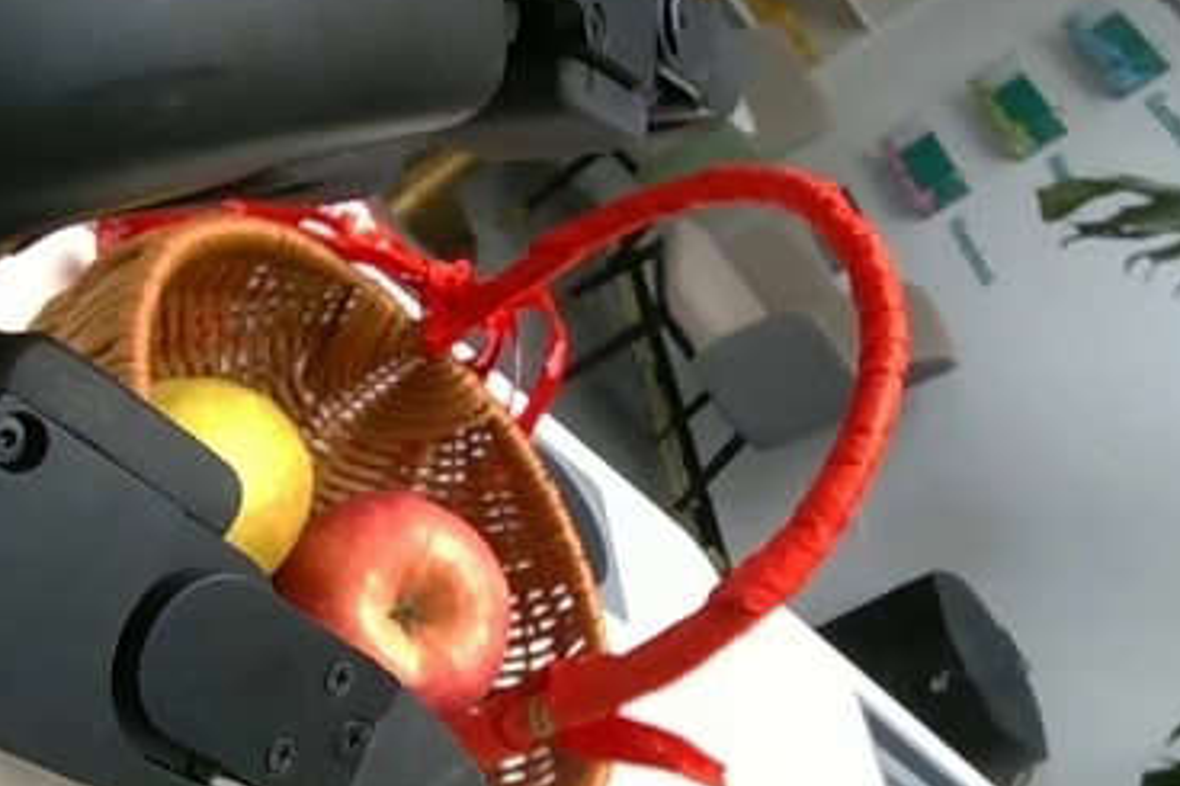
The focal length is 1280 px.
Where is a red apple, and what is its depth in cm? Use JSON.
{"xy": [399, 588], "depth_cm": 33.3}
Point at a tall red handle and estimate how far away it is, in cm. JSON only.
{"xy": [857, 450], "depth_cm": 22.1}
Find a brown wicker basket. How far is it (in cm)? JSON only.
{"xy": [575, 579], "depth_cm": 39.2}
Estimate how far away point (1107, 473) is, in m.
2.762
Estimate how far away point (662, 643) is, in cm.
22.0
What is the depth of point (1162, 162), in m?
3.005
